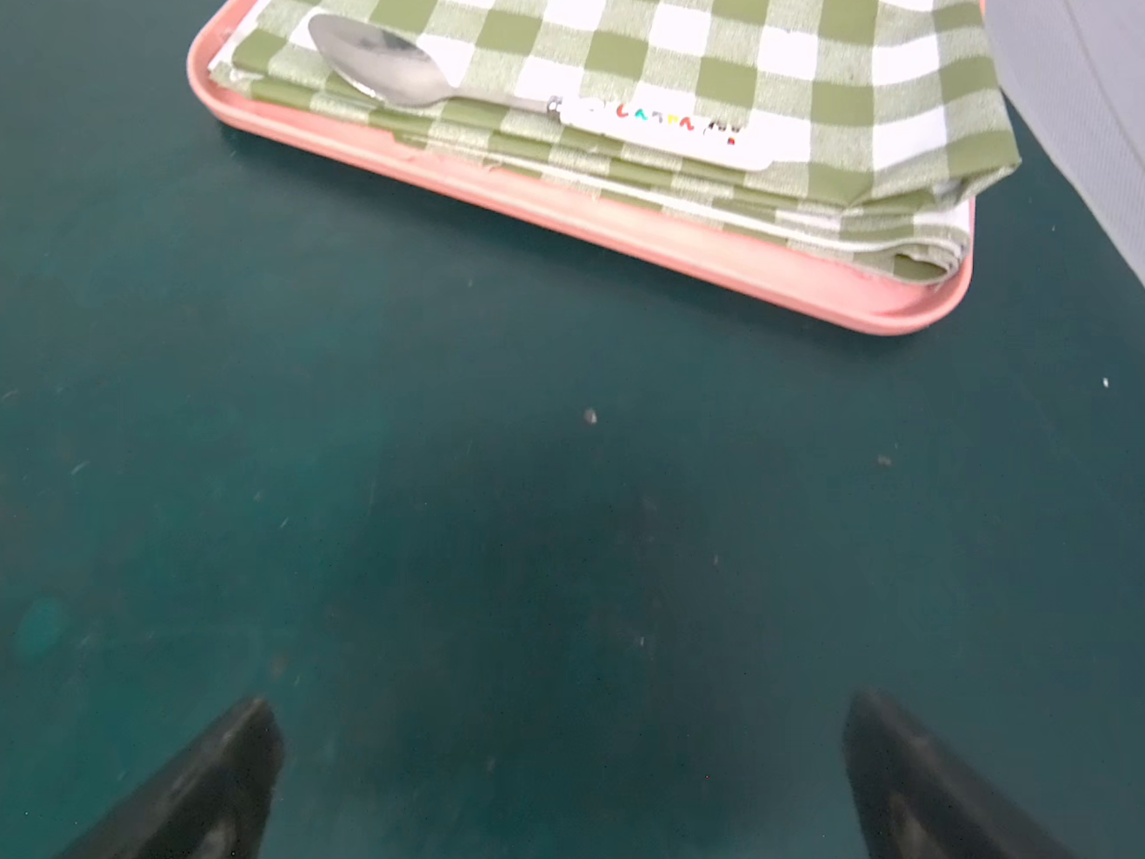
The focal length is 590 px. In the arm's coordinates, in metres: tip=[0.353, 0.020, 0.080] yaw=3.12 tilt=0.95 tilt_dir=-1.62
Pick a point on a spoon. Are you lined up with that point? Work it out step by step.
Spoon: at (386, 64)
Going straight down, the gripper lands at: (529, 740)
Error right in the image: about -0.062 m
Error up in the image: about 0.219 m
Image right, in the arm's axes = (cos(yaw), sin(yaw)) = (cos(3.12), sin(3.12)) = (-1.000, 0.022)
Image up, in the arm's axes = (-sin(yaw), cos(yaw)) = (-0.022, -1.000)
Move = error right * image right + error up * image up = -0.062 * (-1.000, 0.022) + 0.219 * (-0.022, -1.000) = (0.057, -0.220) m
Goal = tip + move = (0.353, 0.020) + (0.057, -0.220) = (0.410, -0.200) m
Distance to move = sqrt(0.057^2 + (-0.220)^2) = 0.227 m
Lined up (within 0.02 m)? 0.227 >= 0.02, so no
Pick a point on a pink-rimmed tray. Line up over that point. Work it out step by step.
Pink-rimmed tray: at (604, 228)
Going straight down, the gripper lands at: (529, 740)
Error right in the image: about 0.025 m
Error up in the image: about 0.160 m
Image right, in the arm's axes = (cos(yaw), sin(yaw)) = (cos(3.12), sin(3.12)) = (-1.000, 0.022)
Image up, in the arm's axes = (-sin(yaw), cos(yaw)) = (-0.022, -1.000)
Move = error right * image right + error up * image up = 0.025 * (-1.000, 0.022) + 0.160 * (-0.022, -1.000) = (-0.029, -0.159) m
Goal = tip + move = (0.353, 0.020) + (-0.029, -0.159) = (0.324, -0.139) m
Distance to move = sqrt((-0.029)^2 + (-0.159)^2) = 0.162 m
Lined up before the move (within 0.02 m)? 0.162 >= 0.02, so no
